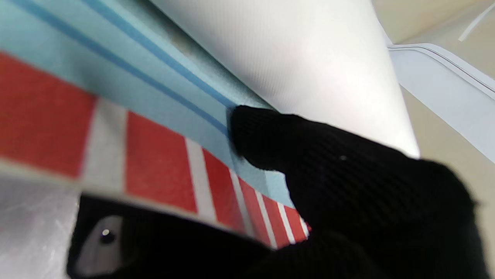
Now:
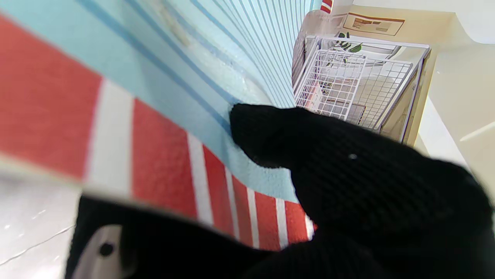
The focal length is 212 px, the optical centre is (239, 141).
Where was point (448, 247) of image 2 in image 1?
on the gripper
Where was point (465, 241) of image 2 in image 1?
on the gripper
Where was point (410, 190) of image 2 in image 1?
on the gripper
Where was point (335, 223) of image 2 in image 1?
on the gripper
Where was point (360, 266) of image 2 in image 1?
on the gripper
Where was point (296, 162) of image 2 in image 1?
on the gripper
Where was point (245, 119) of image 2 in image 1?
on the gripper
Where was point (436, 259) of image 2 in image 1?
on the gripper
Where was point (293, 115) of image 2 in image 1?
on the gripper
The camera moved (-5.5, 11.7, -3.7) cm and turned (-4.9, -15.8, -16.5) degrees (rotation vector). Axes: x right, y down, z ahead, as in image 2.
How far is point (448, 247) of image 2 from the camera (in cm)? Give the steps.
In image 1: it moves with the camera, so can't triangulate
Depth ~ 4.3 cm
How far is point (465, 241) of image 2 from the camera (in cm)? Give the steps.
In image 1: it moves with the camera, so can't triangulate
Depth ~ 4.2 cm
